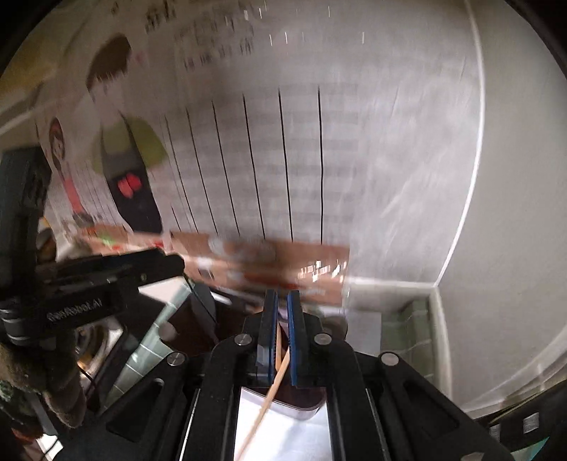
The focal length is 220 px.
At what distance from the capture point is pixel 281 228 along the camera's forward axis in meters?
0.29

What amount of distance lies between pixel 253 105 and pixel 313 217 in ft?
0.50

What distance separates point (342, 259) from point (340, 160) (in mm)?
139

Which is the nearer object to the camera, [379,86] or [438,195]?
[379,86]

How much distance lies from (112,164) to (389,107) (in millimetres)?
463

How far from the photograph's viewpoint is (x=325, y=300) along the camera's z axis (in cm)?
33.4

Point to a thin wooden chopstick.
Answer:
(264,408)

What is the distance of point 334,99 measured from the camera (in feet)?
0.59

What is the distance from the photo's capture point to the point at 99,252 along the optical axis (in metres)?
0.53

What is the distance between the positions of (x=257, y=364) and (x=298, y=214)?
220 mm

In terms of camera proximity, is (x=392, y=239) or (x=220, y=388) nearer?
(x=220, y=388)

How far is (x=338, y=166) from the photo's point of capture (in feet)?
0.73

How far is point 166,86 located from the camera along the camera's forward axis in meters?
0.20

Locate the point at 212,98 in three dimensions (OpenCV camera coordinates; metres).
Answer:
(-0.082, -0.168, 0.206)

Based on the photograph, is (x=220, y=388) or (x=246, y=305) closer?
(x=220, y=388)

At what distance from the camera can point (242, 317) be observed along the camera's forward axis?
22.8 cm

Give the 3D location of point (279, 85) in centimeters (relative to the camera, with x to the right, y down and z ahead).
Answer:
(-0.3, -16.0, 18.4)

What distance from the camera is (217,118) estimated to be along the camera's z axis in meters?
0.22
